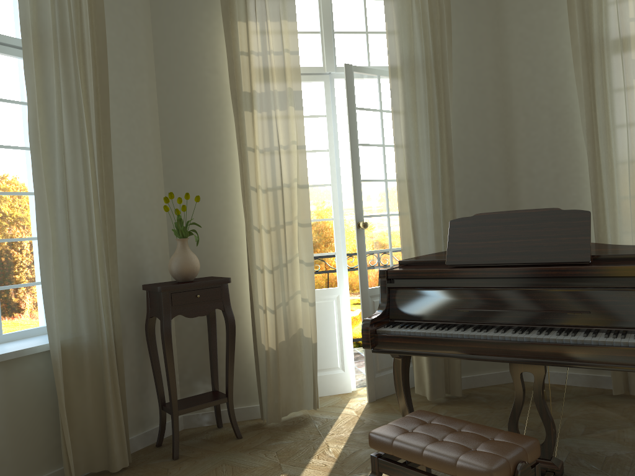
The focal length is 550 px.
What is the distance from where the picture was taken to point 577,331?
2574 mm

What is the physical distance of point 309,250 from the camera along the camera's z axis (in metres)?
4.10

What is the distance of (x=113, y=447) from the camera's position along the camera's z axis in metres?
3.34

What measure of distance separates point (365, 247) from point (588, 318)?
206 centimetres

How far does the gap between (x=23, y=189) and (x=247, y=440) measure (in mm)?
2207

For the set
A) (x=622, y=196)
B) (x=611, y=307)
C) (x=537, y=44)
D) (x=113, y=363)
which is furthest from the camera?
(x=537, y=44)

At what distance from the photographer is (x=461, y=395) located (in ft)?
14.1

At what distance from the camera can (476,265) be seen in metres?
2.92

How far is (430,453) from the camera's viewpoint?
206 centimetres

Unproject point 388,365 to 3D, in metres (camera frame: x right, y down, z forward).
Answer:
(0.58, 1.05, 4.53)

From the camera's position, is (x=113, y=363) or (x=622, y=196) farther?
(x=622, y=196)

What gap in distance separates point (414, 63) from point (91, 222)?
262cm

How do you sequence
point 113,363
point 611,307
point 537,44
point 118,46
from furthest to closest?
1. point 537,44
2. point 118,46
3. point 113,363
4. point 611,307

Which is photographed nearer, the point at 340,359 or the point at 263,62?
the point at 263,62

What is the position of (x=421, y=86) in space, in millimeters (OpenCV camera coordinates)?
(816, -1185, 4297)

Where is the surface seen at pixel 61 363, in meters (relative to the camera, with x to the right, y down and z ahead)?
(-1.48, 0.72, 3.17)

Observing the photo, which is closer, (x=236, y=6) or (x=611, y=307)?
(x=611, y=307)

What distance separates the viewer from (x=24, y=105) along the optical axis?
11.6ft

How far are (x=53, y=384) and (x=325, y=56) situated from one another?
3190 millimetres

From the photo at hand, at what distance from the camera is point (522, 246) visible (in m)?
2.81

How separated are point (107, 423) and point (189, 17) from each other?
2.88 m

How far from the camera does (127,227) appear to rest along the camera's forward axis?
3.77 metres

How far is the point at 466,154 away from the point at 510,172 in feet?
1.36
